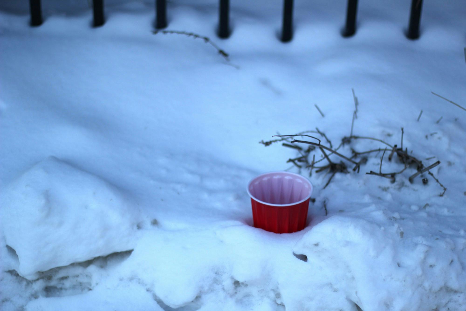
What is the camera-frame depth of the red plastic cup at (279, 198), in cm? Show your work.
Opposite edges: (246, 190), (312, 190)
Physical size across the view ~ 27.3 cm
Apparent size = 312 - 246 = 66 px
Focal length ~ 430 px
Depth = focal length * physical size / apparent size = 430 * 27.3 / 66 = 177.9 cm
